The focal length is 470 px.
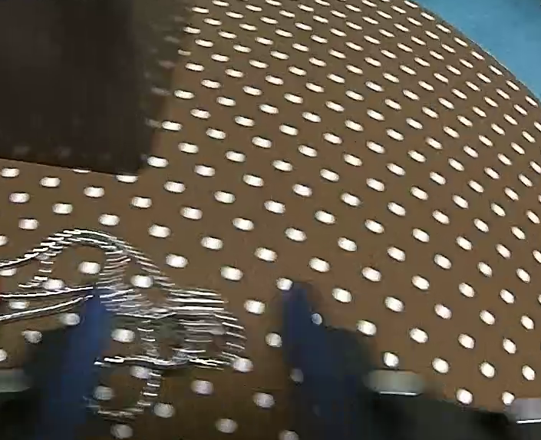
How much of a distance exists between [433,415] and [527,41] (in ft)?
2.94

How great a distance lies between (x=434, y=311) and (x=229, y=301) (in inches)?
2.47

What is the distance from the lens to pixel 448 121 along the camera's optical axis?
0.18 meters

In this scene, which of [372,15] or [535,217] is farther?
[372,15]

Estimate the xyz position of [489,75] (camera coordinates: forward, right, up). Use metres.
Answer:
(0.207, 0.109, 0.066)

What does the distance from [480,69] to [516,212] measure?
8.3 centimetres

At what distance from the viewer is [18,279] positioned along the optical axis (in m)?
0.13

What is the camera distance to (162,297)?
0.13 m

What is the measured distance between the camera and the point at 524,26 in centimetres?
79.1

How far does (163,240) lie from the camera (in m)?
0.14

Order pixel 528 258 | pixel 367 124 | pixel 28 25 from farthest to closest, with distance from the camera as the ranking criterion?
pixel 367 124 > pixel 528 258 > pixel 28 25

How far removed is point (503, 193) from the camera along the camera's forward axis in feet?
0.55

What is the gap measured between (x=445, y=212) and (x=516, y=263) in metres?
0.03

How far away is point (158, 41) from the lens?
13.9cm

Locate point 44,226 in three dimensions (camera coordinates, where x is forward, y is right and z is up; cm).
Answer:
(13.7, -7.0, -0.3)

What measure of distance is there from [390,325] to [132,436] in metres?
0.08

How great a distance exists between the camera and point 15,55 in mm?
109

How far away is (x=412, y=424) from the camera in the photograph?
0.07 metres

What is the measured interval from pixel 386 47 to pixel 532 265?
11.8 cm

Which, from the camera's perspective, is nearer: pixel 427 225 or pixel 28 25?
pixel 28 25

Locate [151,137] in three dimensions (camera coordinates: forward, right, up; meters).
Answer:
(0.154, -0.040, 0.027)

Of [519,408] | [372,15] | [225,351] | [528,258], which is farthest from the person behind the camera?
[372,15]

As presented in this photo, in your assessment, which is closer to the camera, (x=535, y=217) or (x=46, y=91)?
(x=46, y=91)
